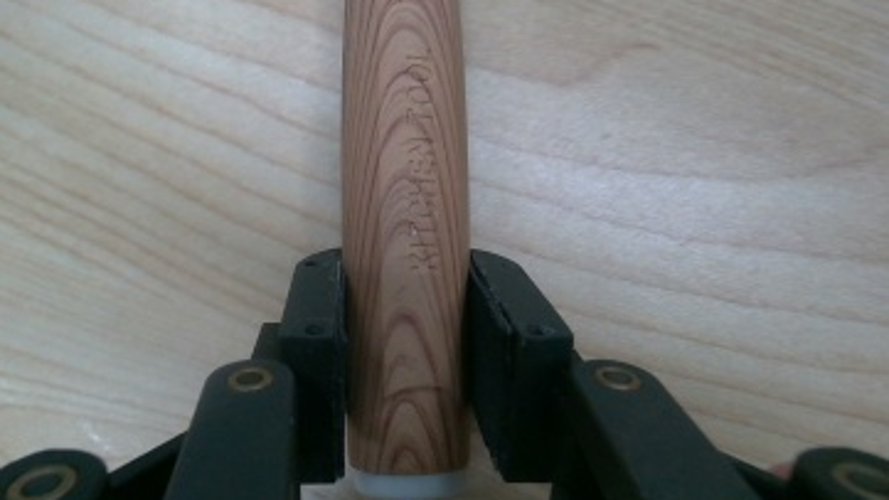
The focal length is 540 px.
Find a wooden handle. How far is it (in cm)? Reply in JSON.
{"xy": [405, 151], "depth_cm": 8.6}
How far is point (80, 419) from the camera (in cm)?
12.3
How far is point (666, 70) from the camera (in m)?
0.105
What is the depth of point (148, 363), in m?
0.120
